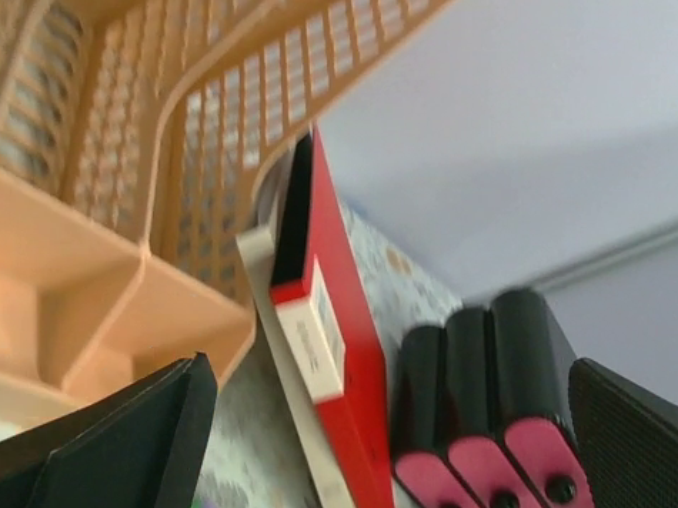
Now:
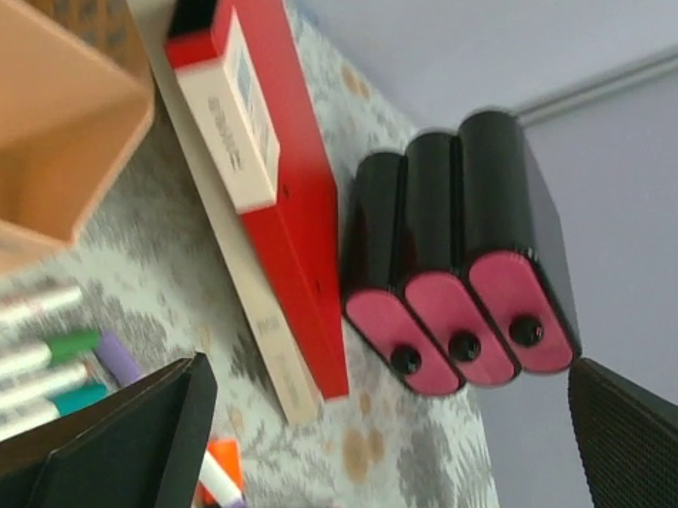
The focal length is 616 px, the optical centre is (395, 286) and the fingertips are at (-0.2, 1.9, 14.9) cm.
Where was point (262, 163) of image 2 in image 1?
[333, 364]
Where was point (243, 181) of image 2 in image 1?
[319, 380]
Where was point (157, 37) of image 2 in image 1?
[263, 284]
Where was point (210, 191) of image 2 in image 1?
[292, 385]
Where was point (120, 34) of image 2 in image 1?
[230, 271]
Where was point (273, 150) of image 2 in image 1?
[340, 350]
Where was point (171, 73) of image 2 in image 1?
[273, 309]
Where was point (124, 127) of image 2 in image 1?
[235, 344]
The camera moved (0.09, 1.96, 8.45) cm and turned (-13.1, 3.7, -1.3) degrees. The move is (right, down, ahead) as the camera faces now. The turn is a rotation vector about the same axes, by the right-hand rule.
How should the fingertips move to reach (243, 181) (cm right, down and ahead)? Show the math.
In image 1: (319, 380)
Lens distortion: small
Without the rotation = (319, 380) rotated by (13.1, -3.7, 1.3) degrees = (278, 236)
Disparity in y = 236 - 181 = 55 px
Pixels from centre = 236 - 286 = -50 px
Depth = (focal length * move down - pixels from centre * move ahead) / disparity = (616 * 1.96 - (-50) * 8.45) / 55 = (1207.36 - (-422.5)) / 55 = 1629.86 / 55 = 29.6 cm
Right of the camera = (x - centre x) * depth / focal length = (243 - 395) * 29.6 / 616 = -7.3 cm
Down from the camera = (y - centre y) * depth / focal length = (181 - 286) * 29.6 / 616 = -5.0 cm
Offset = (right, down, depth) - fingertips = (-7.3, -5.0, 29.6) - (-0.2, 1.9, 14.9) = (-7.1, -6.9, 14.7) cm
Would the fingertips close on that exact spot? no
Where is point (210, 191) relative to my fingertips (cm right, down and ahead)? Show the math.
In image 1: (292, 385)
Lens distortion: small
Without the rotation = (292, 385) rotated by (13.1, -3.7, 1.3) degrees = (251, 241)
Disparity in y = 241 - 191 = 50 px
Pixels from centre = 241 - 286 = -45 px
Depth = (focal length * move down - pixels from centre * move ahead) / disparity = (616 * 1.96 - (-45) * 8.45) / 50 = (1207.36 - (-380.25)) / 50 = 1587.61 / 50 = 31.8 cm
Right of the camera = (x - centre x) * depth / focal length = (210 - 395) * 31.8 / 616 = -9.6 cm
Down from the camera = (y - centre y) * depth / focal length = (191 - 286) * 31.8 / 616 = -4.9 cm
Offset = (right, down, depth) - fingertips = (-9.6, -4.9, 31.8) - (-0.2, 1.9, 14.9) = (-9.4, -6.8, 16.9) cm
Would the fingertips close on that exact spot? no
